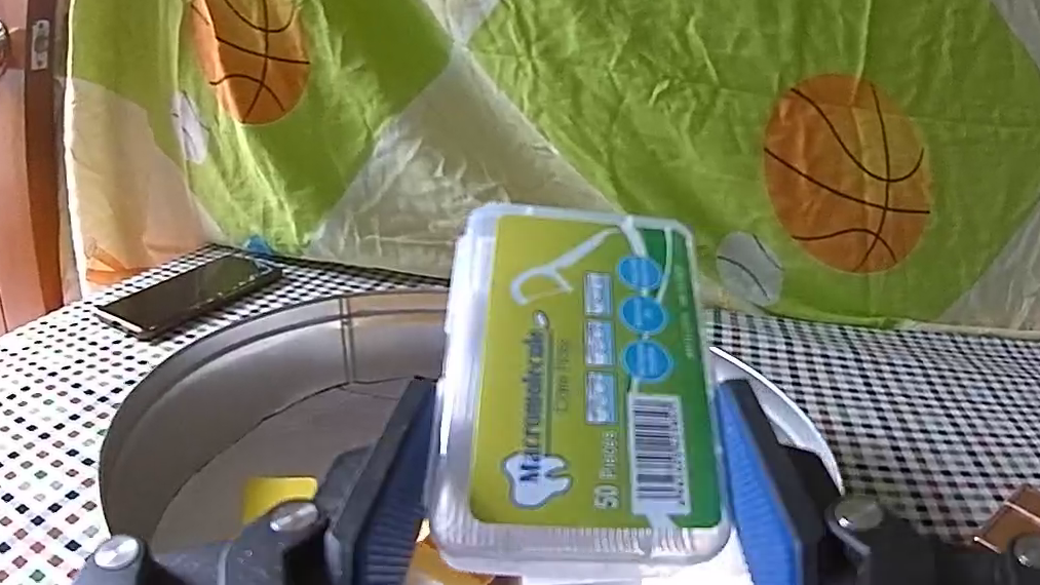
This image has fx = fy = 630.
Should the operator aim the camera further left or right to push the black phone out of the frame sooner? right
With columns numbered from the right edge, is the column shift that would bring the black phone to the centre negative or positive? negative
